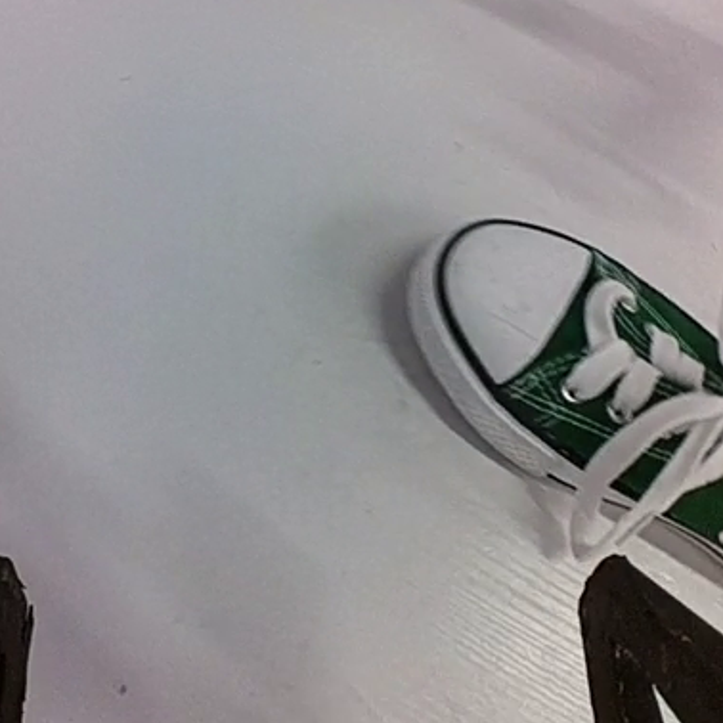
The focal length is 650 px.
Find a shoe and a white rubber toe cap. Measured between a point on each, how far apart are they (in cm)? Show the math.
Shoe: at (570, 364), depth ~ 20.9 cm
White rubber toe cap: at (511, 278), depth ~ 22.7 cm
Gap in the image plane ~ 3.3 cm
Depth gap = 22.7 - 20.9 = 1.8 cm
Distance = sqrt(gap in the image plane**2 + depth gap**2) = sqrt(3.3**2 + 1.8**2) = 3.8 cm
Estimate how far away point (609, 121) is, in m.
0.318
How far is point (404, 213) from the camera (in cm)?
29.4
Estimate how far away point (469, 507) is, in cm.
23.0
